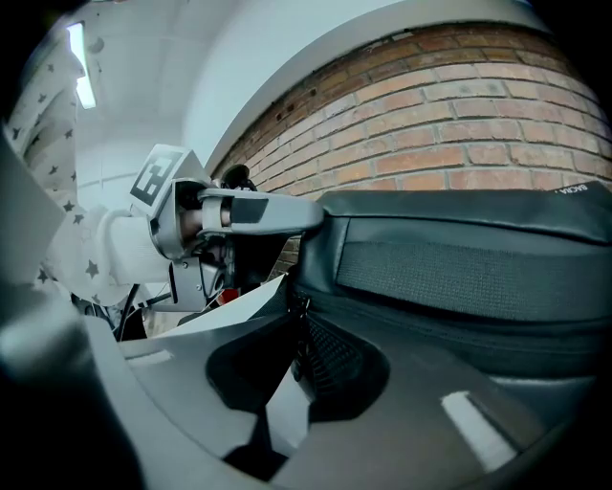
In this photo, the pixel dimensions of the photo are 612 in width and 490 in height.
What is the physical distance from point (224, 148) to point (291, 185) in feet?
1.94

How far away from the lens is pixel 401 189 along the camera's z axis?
32.2 centimetres

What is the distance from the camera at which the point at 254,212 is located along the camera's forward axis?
4.20 inches

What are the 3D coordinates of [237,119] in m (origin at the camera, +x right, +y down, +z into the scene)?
(-0.319, -0.569, 0.503)

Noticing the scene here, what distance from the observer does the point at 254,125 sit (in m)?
0.61

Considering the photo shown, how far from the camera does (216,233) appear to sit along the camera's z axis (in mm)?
112

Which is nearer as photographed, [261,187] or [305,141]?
[305,141]

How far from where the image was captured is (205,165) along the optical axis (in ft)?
2.80

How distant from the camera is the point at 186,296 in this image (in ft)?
0.34

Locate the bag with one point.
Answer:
[459,278]

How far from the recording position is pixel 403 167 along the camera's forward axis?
303 mm

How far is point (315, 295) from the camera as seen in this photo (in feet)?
0.40

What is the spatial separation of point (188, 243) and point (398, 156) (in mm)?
448

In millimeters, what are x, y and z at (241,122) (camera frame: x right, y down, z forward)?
(-316, -577, 539)

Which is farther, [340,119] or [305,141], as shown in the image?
[305,141]

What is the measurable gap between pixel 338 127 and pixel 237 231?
0.47 m

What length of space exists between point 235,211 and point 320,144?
1.520ft

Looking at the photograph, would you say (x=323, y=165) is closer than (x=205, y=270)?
No
